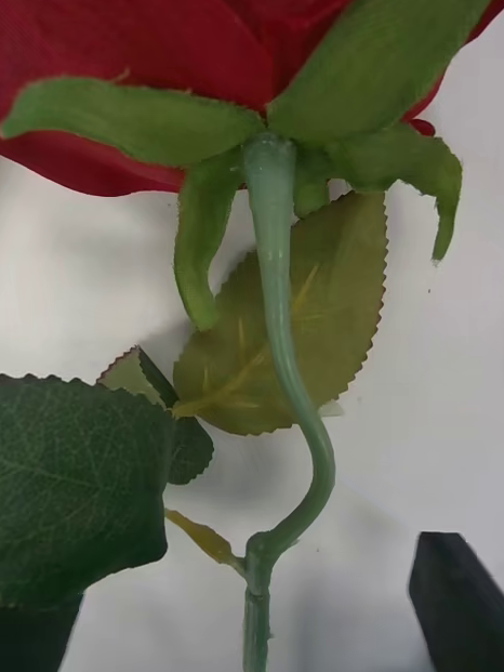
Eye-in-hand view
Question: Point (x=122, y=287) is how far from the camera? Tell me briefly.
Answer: About 11.8 cm from the camera.

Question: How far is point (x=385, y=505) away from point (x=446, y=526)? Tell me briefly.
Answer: I get 2.2 cm.

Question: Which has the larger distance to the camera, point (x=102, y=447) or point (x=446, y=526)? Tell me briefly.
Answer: Point (x=446, y=526), it's more distant.

